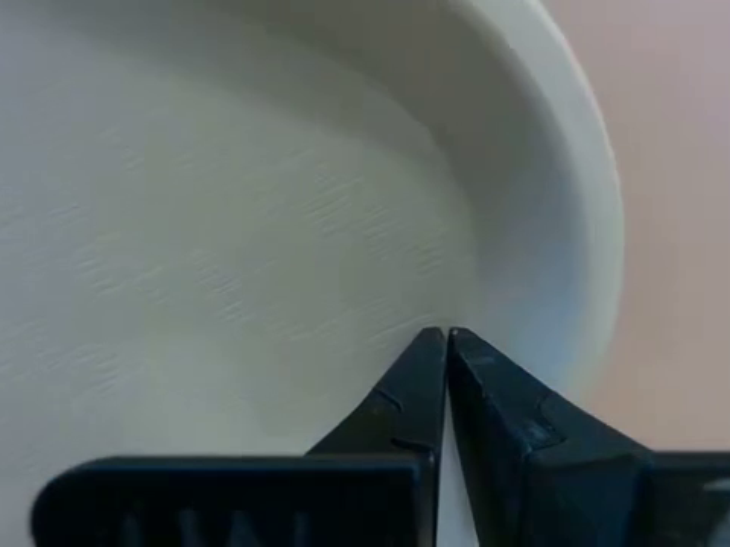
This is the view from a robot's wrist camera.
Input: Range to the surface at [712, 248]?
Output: 5.6 in.
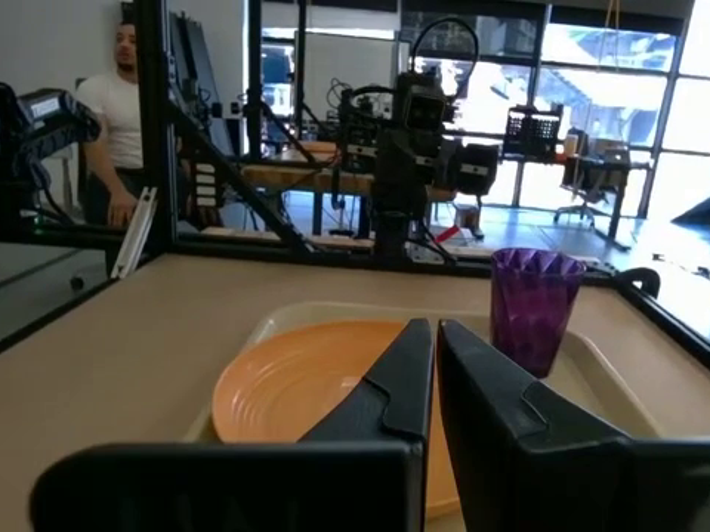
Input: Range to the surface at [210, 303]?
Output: 20.9 in.
